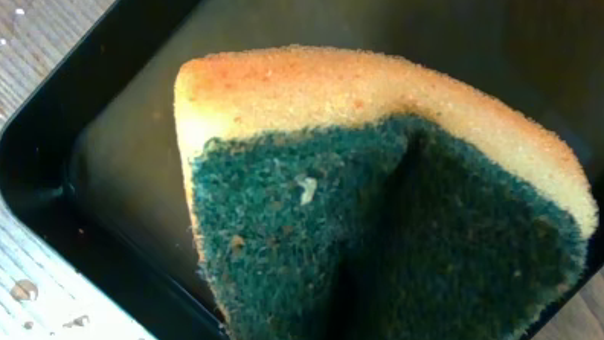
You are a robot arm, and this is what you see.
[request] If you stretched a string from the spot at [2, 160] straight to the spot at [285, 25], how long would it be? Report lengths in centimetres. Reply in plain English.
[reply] A string stretched from the spot at [2, 160] to the spot at [285, 25] would measure 11.7 cm.
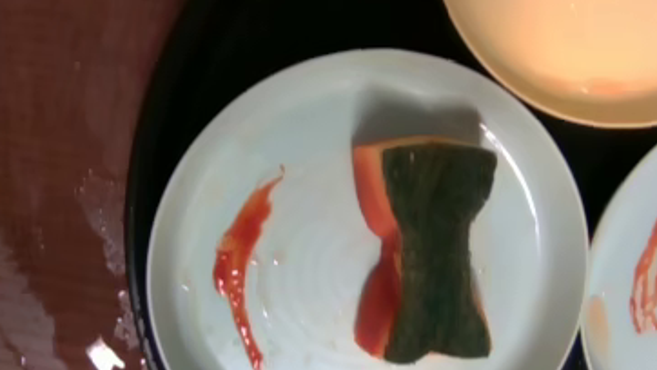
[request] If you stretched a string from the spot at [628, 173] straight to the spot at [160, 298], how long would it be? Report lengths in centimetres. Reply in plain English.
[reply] A string stretched from the spot at [628, 173] to the spot at [160, 298] would measure 21.3 cm.
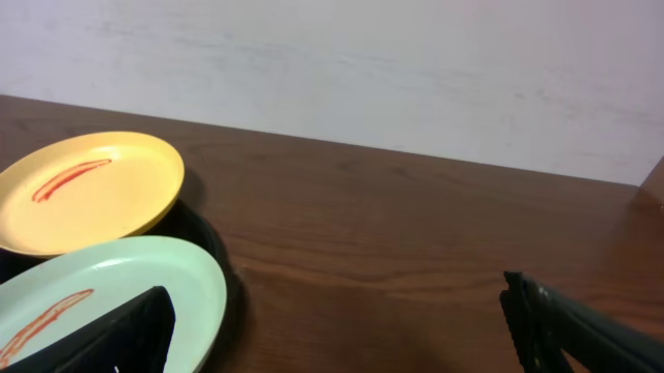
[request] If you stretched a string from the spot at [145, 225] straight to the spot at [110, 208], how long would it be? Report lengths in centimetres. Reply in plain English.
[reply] A string stretched from the spot at [145, 225] to the spot at [110, 208] would measure 6.1 cm.
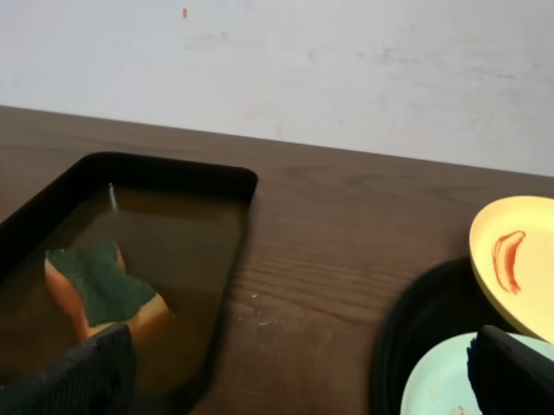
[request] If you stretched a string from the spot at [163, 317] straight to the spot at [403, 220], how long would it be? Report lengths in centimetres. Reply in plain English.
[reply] A string stretched from the spot at [163, 317] to the spot at [403, 220] would measure 28.0 cm.
